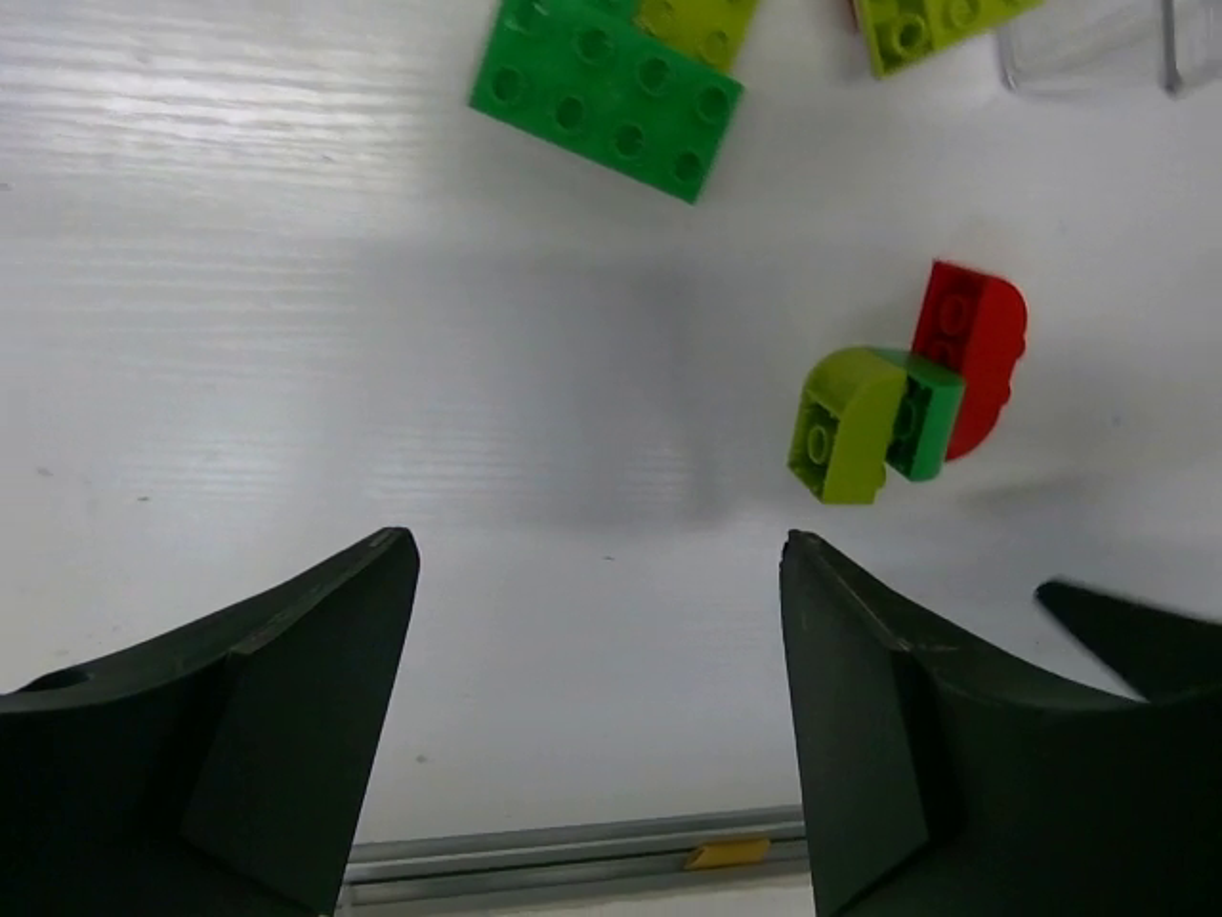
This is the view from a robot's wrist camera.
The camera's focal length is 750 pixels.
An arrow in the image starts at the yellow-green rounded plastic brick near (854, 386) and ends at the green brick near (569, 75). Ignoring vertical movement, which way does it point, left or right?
left
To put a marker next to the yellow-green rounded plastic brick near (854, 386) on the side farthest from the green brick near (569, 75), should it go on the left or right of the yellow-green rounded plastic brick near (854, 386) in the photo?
right
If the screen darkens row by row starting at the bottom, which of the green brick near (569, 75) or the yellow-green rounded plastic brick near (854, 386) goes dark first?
the yellow-green rounded plastic brick
